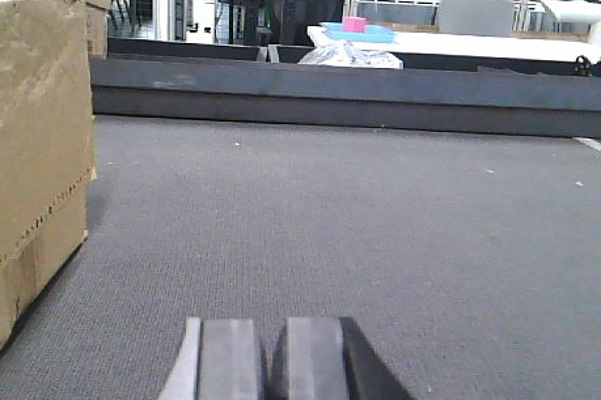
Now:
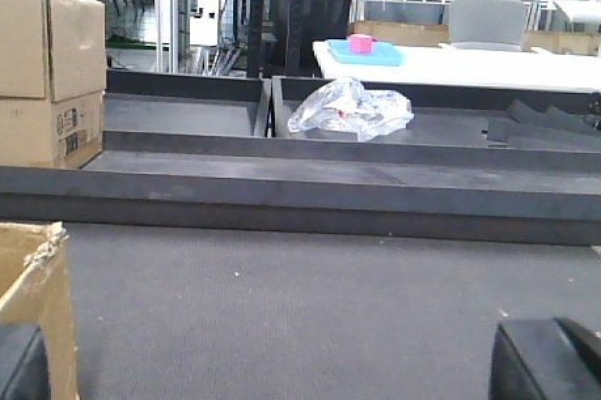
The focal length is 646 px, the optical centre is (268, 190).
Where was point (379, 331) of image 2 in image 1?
[372, 177]
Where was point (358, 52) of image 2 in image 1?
[351, 31]
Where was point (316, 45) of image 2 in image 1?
[310, 28]
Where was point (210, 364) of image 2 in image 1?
[213, 191]
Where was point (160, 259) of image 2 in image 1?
[164, 136]
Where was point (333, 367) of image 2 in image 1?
[329, 195]
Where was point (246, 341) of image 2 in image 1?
[247, 180]
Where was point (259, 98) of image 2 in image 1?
[257, 58]
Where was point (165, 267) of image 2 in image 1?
[169, 139]
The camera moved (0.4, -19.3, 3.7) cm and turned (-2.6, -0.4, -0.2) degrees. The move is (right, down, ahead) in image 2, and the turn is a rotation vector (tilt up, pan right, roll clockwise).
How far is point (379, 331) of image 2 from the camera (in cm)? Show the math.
In image 1: (372, 177)
Lens distortion: small
Without the rotation = (372, 177) rotated by (2.6, 0.4, 0.2) degrees = (377, 148)
Parallax in y = 148 - 331 = -183 px
Pixels from centre = 148 - 190 = -42 px
Depth = (focal length * move down - pixels from centre * move ahead) / parallax = (646 * (-19.3) - (-42) * 3.7) / (-183) = (-12467.8 - (-155.4)) / (-183) = -12312.4 / (-183) = 67.3 cm
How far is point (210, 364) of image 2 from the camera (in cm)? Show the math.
In image 1: (213, 191)
Lens distortion: small
Without the rotation = (213, 191) rotated by (2.6, 0.4, 0.2) degrees = (218, 161)
Parallax in y = 161 - 364 = -203 px
Pixels from centre = 161 - 190 = -29 px
Depth = (focal length * move down - pixels from centre * move ahead) / parallax = (646 * (-19.3) - (-29) * 3.7) / (-203) = (-12467.8 - (-107.3)) / (-203) = -12360.5 / (-203) = 60.9 cm
